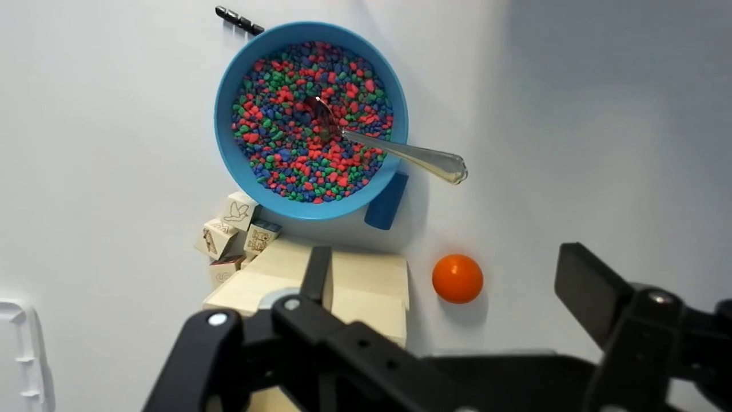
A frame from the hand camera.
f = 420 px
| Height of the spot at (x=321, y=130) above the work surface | 3 cm |
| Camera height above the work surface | 45 cm |
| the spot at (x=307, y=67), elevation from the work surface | 4 cm |
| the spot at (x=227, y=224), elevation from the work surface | 2 cm |
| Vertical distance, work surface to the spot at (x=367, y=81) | 4 cm |
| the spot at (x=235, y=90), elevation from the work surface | 5 cm |
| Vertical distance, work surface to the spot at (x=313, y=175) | 4 cm |
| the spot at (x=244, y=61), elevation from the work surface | 5 cm |
